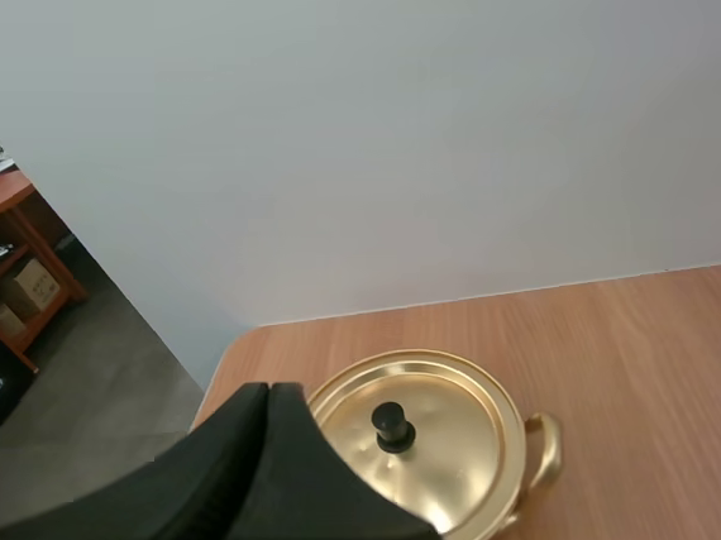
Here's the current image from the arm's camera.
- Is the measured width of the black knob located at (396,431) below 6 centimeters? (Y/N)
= Y
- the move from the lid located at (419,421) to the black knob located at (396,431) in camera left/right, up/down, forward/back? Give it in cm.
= left by 2, then down by 0, then back by 2
